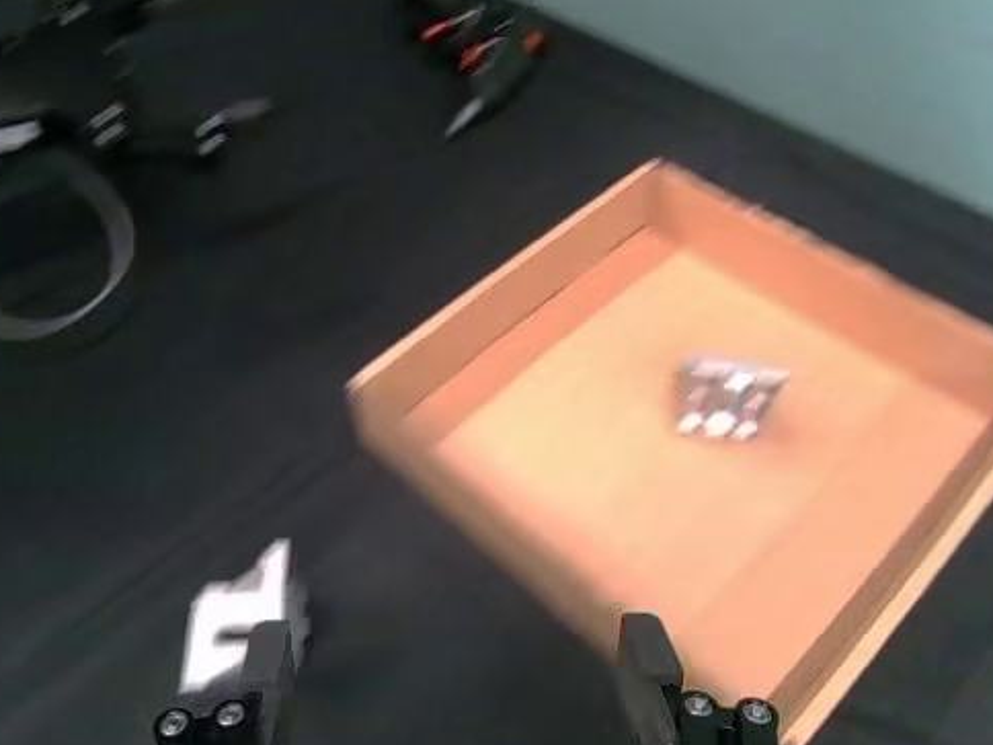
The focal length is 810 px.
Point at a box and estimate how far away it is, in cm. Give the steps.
Location: (780, 551)
Edges: (508, 263), (928, 583)
Size in the image = sqrt((928 - 508)**2 + (583 - 263)**2) = 528 px
Real size ~ 19.9 cm
Distance = focal length * real size / size in the image = 810 * 19.9 / 528 = 30.5 cm
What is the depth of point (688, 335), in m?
0.383
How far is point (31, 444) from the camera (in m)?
0.367
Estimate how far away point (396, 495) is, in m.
0.339
